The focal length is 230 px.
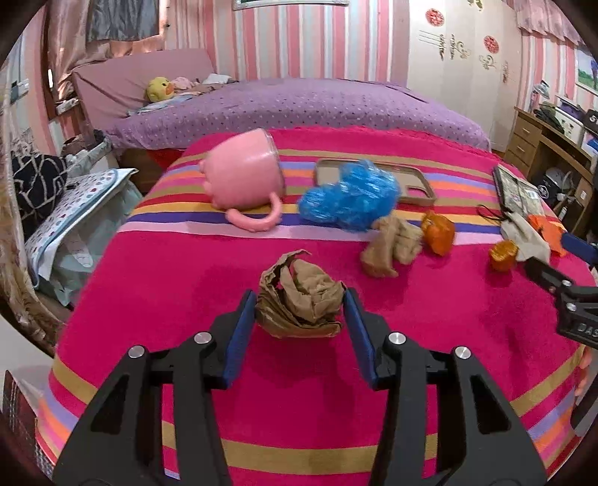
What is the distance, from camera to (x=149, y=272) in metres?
0.172

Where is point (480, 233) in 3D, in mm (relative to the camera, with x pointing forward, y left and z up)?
(207, -210, 6)

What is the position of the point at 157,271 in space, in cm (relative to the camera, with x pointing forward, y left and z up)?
(17.3, 12.3, -2.9)

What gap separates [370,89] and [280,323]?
1566 mm

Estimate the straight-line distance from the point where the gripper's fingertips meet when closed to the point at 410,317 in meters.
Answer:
0.084

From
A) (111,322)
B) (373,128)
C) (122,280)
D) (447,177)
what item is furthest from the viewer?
(373,128)

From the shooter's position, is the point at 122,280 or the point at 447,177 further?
the point at 447,177

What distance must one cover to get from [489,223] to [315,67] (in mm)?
2815

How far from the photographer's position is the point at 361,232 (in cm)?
21.0

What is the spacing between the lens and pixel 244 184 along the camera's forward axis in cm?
20.3

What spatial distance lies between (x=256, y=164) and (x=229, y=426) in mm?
200

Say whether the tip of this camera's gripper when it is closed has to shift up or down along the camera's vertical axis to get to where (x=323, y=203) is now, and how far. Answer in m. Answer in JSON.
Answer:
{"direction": "up", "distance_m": 0.064}

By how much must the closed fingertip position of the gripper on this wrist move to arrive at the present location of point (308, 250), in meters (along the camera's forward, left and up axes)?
(0.064, -0.009, 0.024)

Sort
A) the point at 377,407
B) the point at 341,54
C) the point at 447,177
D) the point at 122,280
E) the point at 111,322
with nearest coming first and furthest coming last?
the point at 377,407, the point at 111,322, the point at 122,280, the point at 447,177, the point at 341,54

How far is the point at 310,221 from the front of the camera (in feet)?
0.721

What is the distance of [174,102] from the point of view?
1195mm

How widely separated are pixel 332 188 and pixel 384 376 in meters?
0.158

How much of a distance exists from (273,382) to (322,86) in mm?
1593

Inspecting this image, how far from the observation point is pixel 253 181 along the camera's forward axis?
0.665 ft

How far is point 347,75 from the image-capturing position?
222.3cm

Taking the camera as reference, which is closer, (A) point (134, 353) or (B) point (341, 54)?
(A) point (134, 353)

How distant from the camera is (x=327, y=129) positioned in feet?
1.223

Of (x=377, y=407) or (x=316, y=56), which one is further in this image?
(x=316, y=56)

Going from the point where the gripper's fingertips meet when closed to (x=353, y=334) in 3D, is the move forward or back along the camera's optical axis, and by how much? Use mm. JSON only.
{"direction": "back", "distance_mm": 39}

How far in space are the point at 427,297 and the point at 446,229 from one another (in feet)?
0.221

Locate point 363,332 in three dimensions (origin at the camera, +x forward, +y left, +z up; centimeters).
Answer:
(8.0, -2.4, -3.6)

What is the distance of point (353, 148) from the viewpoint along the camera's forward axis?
0.331 metres
